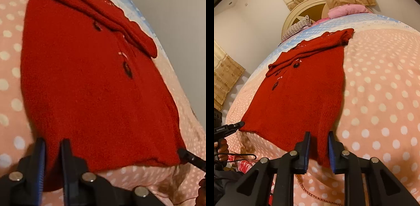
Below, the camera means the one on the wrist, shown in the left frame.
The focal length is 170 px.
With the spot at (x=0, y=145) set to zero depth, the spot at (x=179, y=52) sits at 55.4 inches.
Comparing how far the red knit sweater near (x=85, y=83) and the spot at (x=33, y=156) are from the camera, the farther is the red knit sweater near (x=85, y=83).
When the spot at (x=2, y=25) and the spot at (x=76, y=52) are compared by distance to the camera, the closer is the spot at (x=2, y=25).
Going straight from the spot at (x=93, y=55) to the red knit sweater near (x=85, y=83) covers 2.1 inches.
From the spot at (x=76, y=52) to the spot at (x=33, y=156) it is 5.3 inches.
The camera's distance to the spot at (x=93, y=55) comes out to 8.4 inches.
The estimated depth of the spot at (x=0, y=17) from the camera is 5.2 inches.
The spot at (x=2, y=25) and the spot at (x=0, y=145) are 4.5 inches apart.
